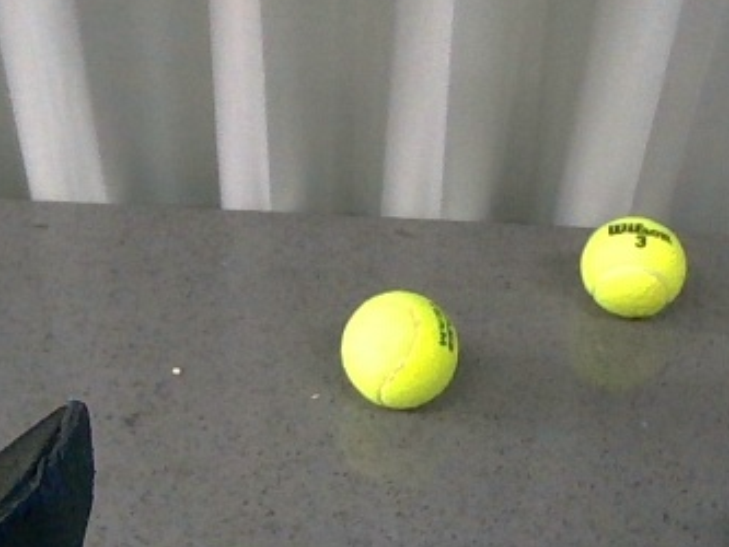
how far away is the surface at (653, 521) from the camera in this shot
Its depth is about 45.0 centimetres.
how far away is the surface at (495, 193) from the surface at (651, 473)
30.0 centimetres or so.
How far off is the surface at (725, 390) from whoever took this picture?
Its depth is about 54.7 centimetres.
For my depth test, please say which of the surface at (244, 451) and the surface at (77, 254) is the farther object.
The surface at (77, 254) is the more distant one.
